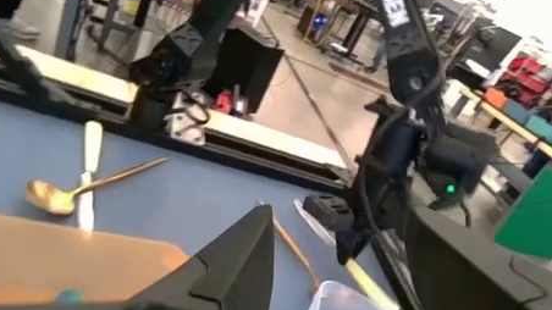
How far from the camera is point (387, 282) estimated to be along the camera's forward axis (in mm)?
548

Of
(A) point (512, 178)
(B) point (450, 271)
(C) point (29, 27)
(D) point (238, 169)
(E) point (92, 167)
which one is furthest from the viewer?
(A) point (512, 178)

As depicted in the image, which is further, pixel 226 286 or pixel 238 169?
pixel 238 169

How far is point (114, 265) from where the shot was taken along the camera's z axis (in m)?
0.336

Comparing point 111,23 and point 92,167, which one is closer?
point 92,167

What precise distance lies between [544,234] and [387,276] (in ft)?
10.531

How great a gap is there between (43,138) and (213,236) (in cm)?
24.1

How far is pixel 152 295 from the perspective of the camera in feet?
0.200

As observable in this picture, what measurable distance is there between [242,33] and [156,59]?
82.23 inches

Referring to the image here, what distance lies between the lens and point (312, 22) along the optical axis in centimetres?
504.2

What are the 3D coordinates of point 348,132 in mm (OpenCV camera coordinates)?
(668, -206, 3613)

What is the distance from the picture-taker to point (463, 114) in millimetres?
3654

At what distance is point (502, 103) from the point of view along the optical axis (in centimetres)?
327.8

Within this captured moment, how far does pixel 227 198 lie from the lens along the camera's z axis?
0.557 metres

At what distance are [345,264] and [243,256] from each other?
47.4 cm

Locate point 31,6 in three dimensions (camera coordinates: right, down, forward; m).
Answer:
(-1.470, -0.893, 2.474)

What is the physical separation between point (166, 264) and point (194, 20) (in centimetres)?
32.4

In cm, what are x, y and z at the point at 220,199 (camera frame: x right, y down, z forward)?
(-7.5, 6.1, 54.8)

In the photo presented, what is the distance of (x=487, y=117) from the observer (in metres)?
3.548

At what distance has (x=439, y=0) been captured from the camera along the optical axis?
15.029 feet

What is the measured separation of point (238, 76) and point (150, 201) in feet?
7.111

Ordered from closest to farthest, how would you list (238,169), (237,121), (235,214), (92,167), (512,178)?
(92,167), (235,214), (238,169), (237,121), (512,178)

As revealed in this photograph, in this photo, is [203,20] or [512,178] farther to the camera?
[512,178]
